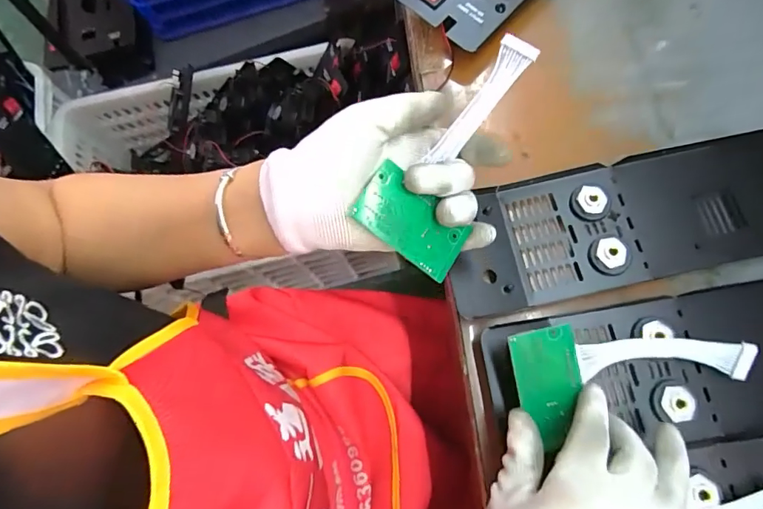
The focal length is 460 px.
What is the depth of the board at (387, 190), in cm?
29.7
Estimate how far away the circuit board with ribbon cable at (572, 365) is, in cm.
29.5
